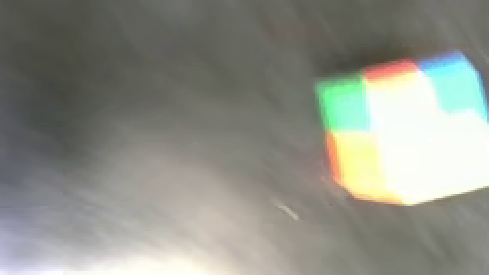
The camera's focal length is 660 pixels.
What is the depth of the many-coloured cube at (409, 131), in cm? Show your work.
Actual span ≈ 7.3 cm
Edges: (329, 150), (488, 113)
Apparent span = sqrt((488 - 329)^2 + (150 - 113)^2) = 163 px
Distance = focal length * actual span / apparent span = 660 * 7.3 / 163 = 29.6 cm
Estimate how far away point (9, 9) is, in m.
0.295
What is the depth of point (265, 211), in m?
0.306
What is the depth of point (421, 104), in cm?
27.8
